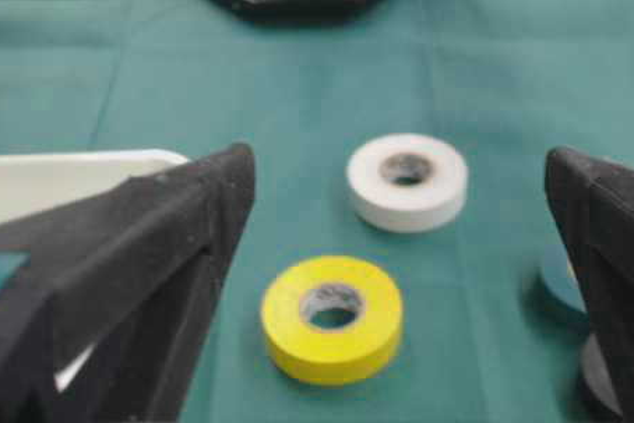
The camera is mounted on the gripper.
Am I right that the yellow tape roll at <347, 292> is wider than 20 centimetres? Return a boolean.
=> false
